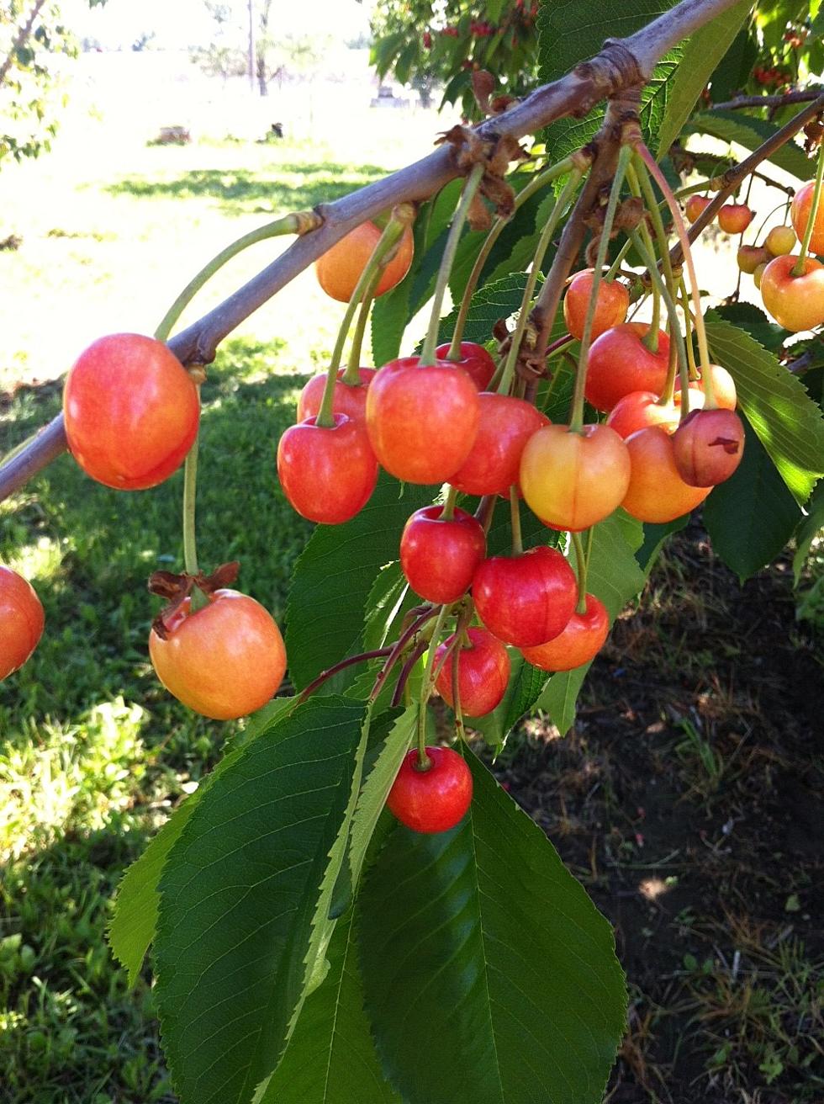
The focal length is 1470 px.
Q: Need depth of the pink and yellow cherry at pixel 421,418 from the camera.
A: 228 mm.
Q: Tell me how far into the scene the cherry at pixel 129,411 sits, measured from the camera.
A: 224 mm.
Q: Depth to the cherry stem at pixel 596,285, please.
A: 251 mm.
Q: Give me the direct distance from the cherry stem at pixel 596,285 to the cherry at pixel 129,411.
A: 83 mm.
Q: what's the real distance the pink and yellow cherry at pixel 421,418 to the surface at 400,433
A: 4 mm.
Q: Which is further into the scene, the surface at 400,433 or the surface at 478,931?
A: The surface at 478,931.
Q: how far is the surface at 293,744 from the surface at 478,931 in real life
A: 56 mm.
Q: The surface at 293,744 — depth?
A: 318 mm.
